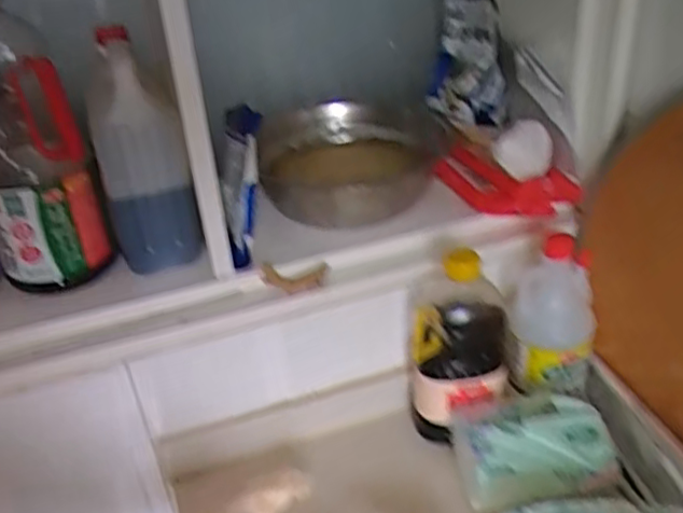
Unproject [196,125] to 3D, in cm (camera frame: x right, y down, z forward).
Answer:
(-12.5, -11.3, 59.8)

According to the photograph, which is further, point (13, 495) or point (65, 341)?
point (13, 495)

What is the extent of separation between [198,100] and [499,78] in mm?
381

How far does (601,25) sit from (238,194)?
1.295 feet

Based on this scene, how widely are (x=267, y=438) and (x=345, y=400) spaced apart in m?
0.095

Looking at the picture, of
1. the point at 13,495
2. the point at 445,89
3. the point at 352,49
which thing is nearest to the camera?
the point at 13,495

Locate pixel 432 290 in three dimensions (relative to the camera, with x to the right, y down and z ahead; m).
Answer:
(0.097, 0.036, 0.742)

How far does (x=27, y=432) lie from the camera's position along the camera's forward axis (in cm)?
68.3

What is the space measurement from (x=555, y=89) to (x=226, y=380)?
0.458 m

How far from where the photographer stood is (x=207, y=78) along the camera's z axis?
39.92 inches

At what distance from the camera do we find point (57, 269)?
0.678 meters

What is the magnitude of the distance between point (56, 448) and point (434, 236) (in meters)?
0.448

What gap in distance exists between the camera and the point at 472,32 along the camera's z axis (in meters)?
0.841

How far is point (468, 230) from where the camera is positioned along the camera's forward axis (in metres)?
0.751

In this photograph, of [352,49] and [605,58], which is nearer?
[605,58]

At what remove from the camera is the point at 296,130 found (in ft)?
2.849

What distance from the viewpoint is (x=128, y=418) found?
0.708 metres

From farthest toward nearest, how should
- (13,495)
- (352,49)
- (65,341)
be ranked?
(352,49)
(13,495)
(65,341)

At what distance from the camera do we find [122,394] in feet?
2.256

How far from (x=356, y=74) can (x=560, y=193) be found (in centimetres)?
46.6

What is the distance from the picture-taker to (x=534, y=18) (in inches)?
28.93

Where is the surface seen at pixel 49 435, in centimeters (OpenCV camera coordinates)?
(-29.2, 17.9, 69.3)

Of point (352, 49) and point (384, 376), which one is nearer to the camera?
point (384, 376)
